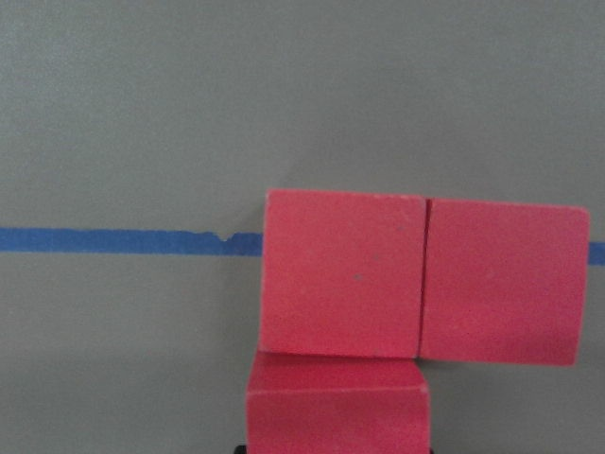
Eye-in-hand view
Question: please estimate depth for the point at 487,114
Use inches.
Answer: Maybe 7.1 in.

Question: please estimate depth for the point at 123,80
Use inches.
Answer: Maybe 7.0 in.

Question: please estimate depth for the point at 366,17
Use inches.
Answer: Maybe 7.0 in.

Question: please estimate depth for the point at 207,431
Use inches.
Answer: Maybe 7.4 in.

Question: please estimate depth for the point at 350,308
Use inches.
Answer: Maybe 5.3 in.

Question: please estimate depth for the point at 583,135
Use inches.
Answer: Maybe 7.2 in.

